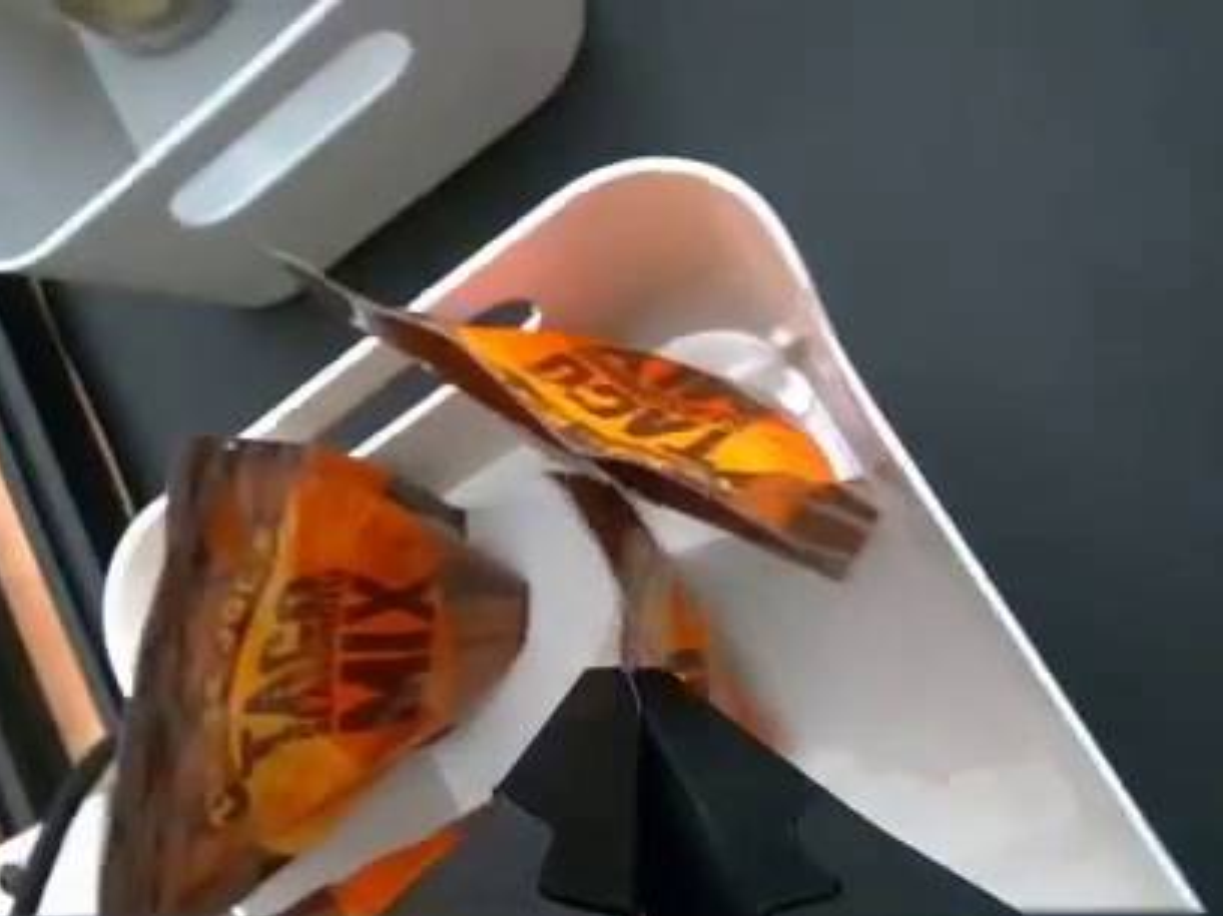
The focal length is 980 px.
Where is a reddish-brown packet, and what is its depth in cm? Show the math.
Pixel: (332, 629)
Edges: (287, 861), (366, 464)
Span in pixels = sqrt((366 - 287)**2 + (861 - 464)**2) = 405 px
Physical span ~ 7.3 cm
Depth = focal length * physical span / span in pixels = 980 * 7.3 / 405 = 17.7 cm
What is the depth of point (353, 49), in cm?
19.7
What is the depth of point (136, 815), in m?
0.136
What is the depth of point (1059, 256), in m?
0.200
